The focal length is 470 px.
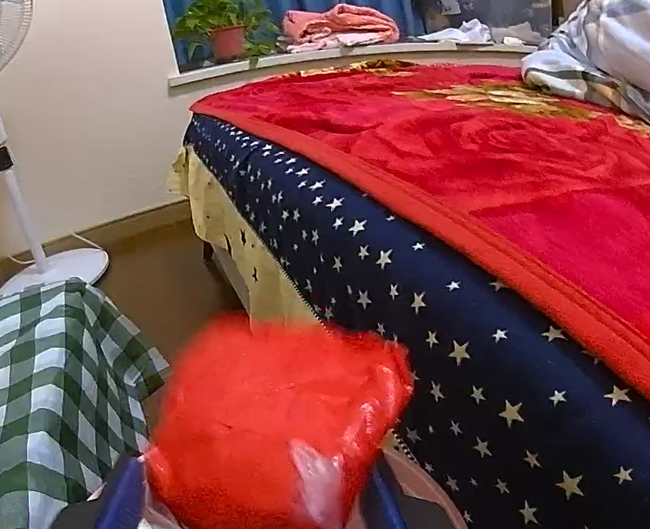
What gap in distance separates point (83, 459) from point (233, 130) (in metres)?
0.469

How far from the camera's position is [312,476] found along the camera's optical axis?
9.2cm

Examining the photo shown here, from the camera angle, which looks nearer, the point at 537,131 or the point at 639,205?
the point at 639,205

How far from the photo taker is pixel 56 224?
4.632 ft

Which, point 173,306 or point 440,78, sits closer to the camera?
point 440,78

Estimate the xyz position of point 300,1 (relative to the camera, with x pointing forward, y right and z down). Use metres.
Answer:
(2.035, -0.068, -1.282)

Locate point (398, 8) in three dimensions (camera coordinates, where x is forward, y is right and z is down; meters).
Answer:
(2.204, 0.425, -1.346)

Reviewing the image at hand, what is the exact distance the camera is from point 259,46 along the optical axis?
1.582 m

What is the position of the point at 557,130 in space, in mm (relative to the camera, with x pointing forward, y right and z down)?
(411, 229, -138)

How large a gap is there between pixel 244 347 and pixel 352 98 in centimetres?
57.0

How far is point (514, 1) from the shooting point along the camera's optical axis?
1.827 meters

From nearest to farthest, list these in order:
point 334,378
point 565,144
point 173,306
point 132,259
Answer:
point 334,378 → point 565,144 → point 173,306 → point 132,259

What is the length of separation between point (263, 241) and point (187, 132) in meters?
0.672

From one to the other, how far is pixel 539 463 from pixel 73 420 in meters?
0.350

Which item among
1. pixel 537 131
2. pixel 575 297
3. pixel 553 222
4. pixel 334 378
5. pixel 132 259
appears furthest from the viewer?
pixel 132 259

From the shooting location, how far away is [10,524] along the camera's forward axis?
212mm

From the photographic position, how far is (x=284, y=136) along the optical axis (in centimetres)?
49.3

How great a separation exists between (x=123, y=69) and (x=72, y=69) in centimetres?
16.5

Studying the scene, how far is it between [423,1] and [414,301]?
2.457 meters

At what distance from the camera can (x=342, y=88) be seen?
2.490 feet

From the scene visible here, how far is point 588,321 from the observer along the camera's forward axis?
0.553 feet

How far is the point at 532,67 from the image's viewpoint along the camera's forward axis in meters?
0.741

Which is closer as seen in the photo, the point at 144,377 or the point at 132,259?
the point at 144,377
